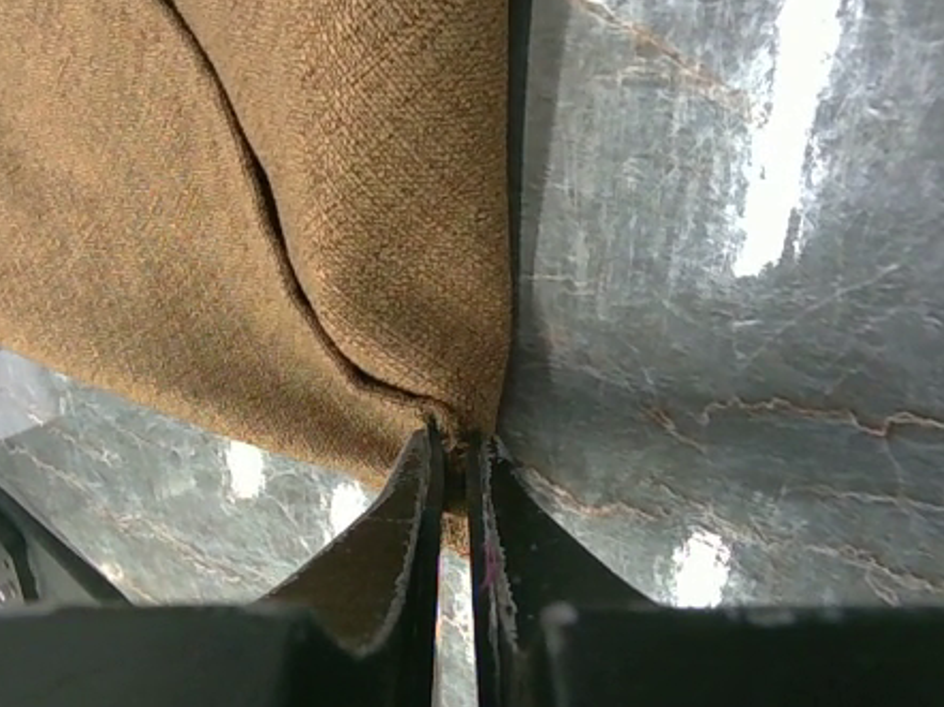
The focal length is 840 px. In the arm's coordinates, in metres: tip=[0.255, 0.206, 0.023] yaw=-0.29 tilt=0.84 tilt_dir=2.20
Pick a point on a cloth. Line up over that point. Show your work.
Cloth: at (225, 33)
Spot straight below the gripper: (470, 445)
Error right in the picture ≈ -0.066 m
Error up in the picture ≈ 0.069 m
Picture right, in the arm's axes = (cos(yaw), sin(yaw)) = (cos(-0.29), sin(-0.29)) = (0.958, -0.286)
Picture up, in the arm's axes = (-sin(yaw), cos(yaw)) = (0.286, 0.958)
Move = error right * picture right + error up * picture up = -0.066 * (0.958, -0.286) + 0.069 * (0.286, 0.958) = (-0.043, 0.085) m
New position = tip + move = (0.255, 0.206) + (-0.043, 0.085) = (0.212, 0.291) m
Length of the move = sqrt((-0.043)^2 + 0.085^2) = 0.095 m
Lined up to begin with (within 0.02 m)? 0.095 >= 0.02, so no
